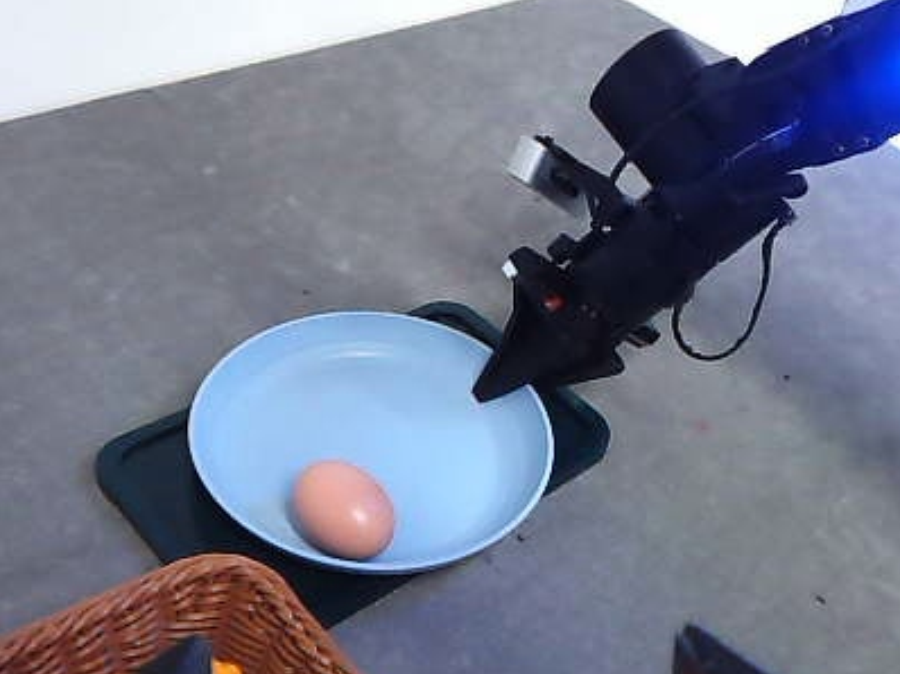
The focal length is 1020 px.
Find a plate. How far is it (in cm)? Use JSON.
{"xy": [367, 390], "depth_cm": 63.5}
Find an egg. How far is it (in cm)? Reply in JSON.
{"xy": [342, 507], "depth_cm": 51.6}
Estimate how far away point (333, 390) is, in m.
0.630
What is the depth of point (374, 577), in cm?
53.4
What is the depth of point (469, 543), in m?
0.543
